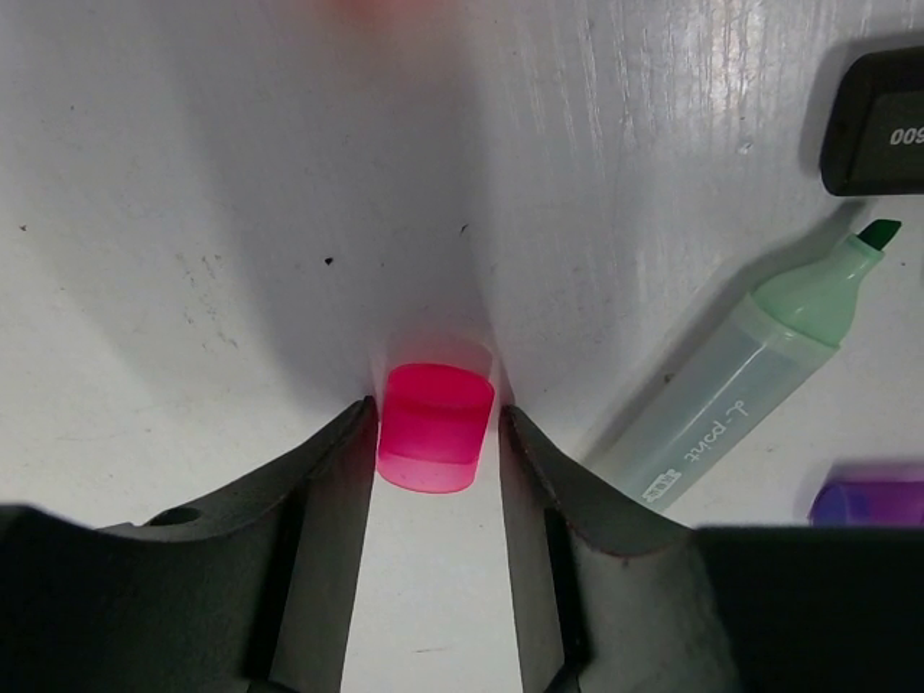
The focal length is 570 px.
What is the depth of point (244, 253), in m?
0.125
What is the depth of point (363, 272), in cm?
12.7
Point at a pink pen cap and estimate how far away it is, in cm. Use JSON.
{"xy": [438, 404], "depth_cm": 13.5}
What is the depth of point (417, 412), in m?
0.135
